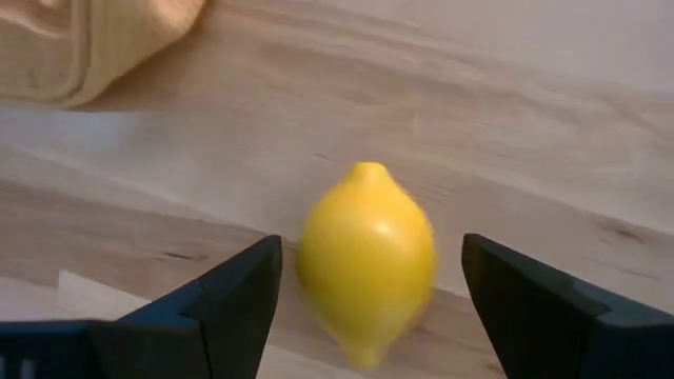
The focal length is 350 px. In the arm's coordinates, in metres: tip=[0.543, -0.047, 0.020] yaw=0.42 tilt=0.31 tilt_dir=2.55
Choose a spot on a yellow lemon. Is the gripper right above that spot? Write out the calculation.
Yellow lemon: pixel (367, 258)
Going straight down, the gripper lands at: (377, 251)
Offset right in the image ≈ -0.002 m
Offset up in the image ≈ 0.000 m
Image right, in the arm's axes = (cos(yaw), sin(yaw)) = (cos(0.42), sin(0.42)) = (0.913, 0.408)
Image up, in the arm's axes = (-sin(yaw), cos(yaw)) = (-0.408, 0.913)
Move = offset right × image right + offset up × image up = -0.002 × (0.913, 0.408) + 0.000 × (-0.408, 0.913) = (-0.002, -0.001) m
Target = tip + move = (0.543, -0.047) + (-0.002, -0.001) = (0.541, -0.048) m
Length of the move = √((-0.002)² + (-0.001)²) = 0.002 m
Lined up (within 0.02 m)? 0.002 < 0.02, so yes
